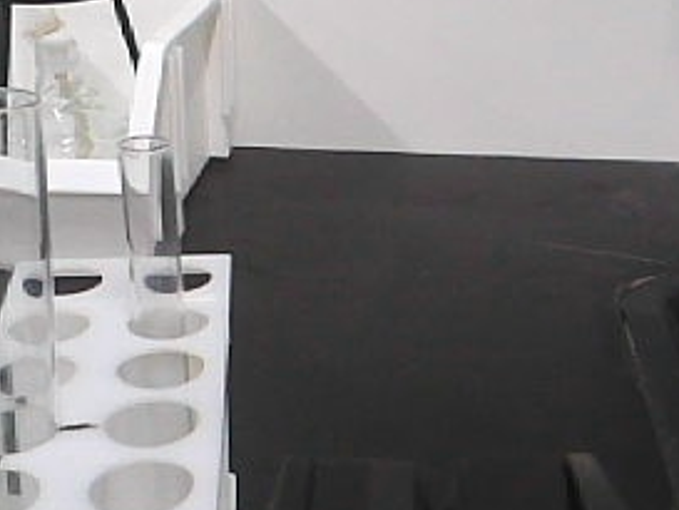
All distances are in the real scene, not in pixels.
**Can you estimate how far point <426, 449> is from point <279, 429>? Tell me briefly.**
Straight-line distance, point <279, 429> to point <426, 449>: 6.0 cm.

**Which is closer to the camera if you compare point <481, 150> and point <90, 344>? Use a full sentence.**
Between point <481, 150> and point <90, 344>, the one that comes first in depth is point <90, 344>.

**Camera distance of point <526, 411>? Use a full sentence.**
From the lens, point <526, 411> is about 50.6 cm away.

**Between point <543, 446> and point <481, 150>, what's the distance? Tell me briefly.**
Straight-line distance, point <543, 446> to point <481, 150>: 35.2 cm.

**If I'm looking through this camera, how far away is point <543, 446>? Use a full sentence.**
From where the picture was taken, point <543, 446> is about 48.2 cm away.

